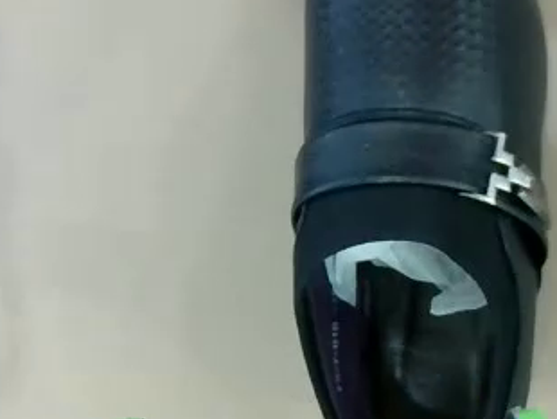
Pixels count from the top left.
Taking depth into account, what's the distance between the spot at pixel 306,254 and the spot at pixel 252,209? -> Around 106 mm.
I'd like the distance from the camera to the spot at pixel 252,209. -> Around 305 mm.
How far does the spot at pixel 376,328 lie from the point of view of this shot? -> Around 202 mm.
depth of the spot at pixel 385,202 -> Around 185 mm.
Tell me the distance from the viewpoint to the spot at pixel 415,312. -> Around 199 mm.
